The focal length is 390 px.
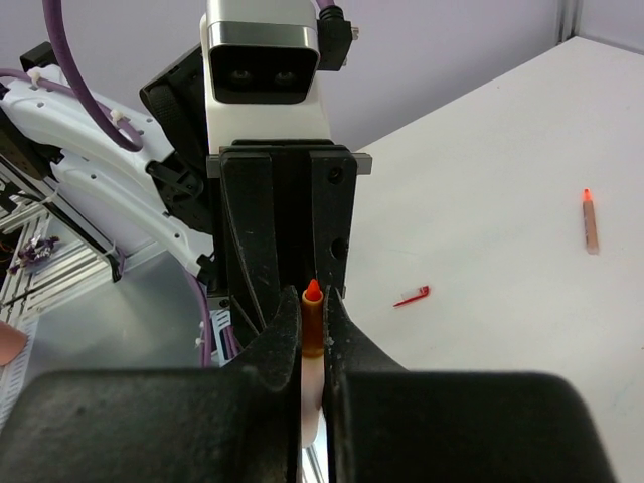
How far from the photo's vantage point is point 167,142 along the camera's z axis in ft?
1.055

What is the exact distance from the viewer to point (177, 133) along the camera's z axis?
0.249 meters

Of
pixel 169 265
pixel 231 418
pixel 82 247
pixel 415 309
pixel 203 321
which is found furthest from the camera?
pixel 82 247

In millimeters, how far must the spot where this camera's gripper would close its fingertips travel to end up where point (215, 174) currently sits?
72

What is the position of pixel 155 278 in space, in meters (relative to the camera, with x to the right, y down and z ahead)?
(-0.294, 0.064, 0.700)

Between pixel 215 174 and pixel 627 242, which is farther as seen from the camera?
pixel 627 242

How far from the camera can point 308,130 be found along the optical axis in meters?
0.187

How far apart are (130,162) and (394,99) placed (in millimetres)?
589

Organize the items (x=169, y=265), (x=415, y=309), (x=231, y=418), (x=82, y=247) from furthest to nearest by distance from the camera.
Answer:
(x=82, y=247) > (x=169, y=265) > (x=415, y=309) > (x=231, y=418)

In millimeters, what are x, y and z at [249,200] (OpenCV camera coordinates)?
(-30, -18, 165)

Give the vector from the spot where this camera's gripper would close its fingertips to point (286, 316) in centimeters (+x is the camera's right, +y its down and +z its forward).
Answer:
(-0.8, 0.0, -3.6)

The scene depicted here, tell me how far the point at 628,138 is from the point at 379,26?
0.422m

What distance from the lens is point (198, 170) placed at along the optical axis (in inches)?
11.03

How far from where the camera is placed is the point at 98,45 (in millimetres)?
558

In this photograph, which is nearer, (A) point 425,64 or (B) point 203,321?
(B) point 203,321

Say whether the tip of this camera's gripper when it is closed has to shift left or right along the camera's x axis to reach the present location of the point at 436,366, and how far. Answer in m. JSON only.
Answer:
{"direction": "right", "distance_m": 0.131}

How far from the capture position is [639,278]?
0.424 meters

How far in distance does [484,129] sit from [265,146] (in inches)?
23.54

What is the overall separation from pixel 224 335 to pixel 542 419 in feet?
1.856

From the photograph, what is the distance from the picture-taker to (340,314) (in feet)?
0.378

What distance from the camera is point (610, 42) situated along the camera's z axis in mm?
724

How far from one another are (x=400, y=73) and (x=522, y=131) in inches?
9.86

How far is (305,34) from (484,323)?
399 mm

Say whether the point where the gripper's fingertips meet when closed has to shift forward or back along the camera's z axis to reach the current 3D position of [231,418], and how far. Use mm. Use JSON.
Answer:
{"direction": "back", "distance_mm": 117}

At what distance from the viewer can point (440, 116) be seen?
2.399 ft

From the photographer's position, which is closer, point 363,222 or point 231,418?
point 231,418

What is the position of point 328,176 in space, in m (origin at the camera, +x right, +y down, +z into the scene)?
(0.004, -0.029, 0.175)
